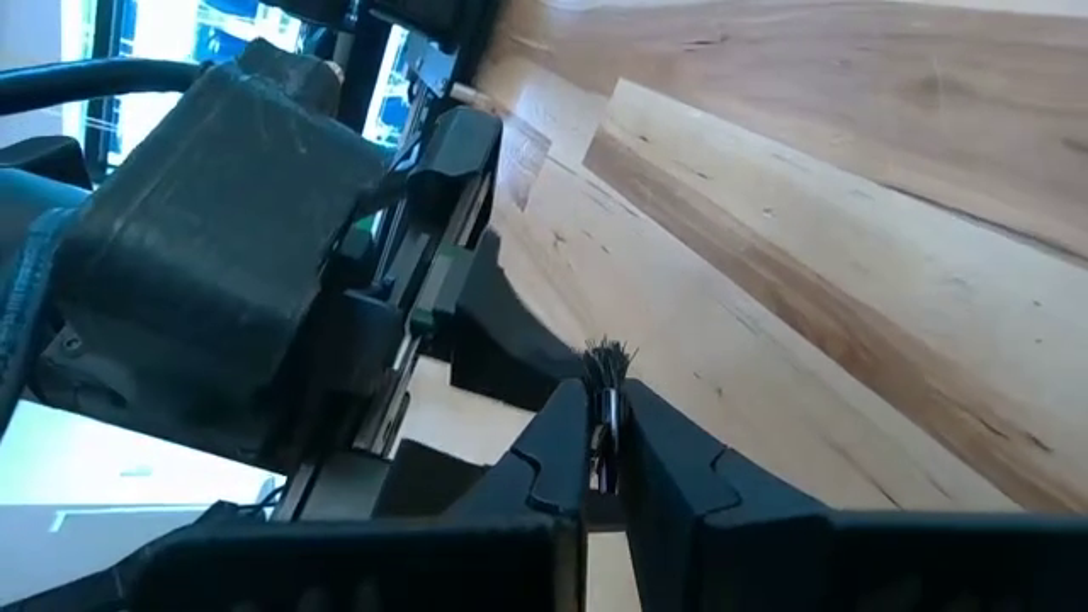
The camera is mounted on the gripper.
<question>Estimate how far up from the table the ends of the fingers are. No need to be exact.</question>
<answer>7 centimetres</answer>
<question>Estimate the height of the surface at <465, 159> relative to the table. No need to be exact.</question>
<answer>9 centimetres</answer>
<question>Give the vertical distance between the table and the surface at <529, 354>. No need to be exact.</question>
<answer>6 centimetres</answer>
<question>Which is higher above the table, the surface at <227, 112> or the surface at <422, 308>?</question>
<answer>The surface at <227, 112></answer>
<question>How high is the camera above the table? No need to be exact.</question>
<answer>14 centimetres</answer>
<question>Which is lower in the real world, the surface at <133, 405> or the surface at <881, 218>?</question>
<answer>The surface at <881, 218></answer>
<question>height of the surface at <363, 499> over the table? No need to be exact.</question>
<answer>10 centimetres</answer>
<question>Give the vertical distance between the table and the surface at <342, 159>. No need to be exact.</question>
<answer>12 centimetres</answer>
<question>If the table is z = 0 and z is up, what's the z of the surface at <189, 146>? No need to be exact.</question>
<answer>15 centimetres</answer>
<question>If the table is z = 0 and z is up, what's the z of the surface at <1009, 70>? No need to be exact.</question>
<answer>0 centimetres</answer>
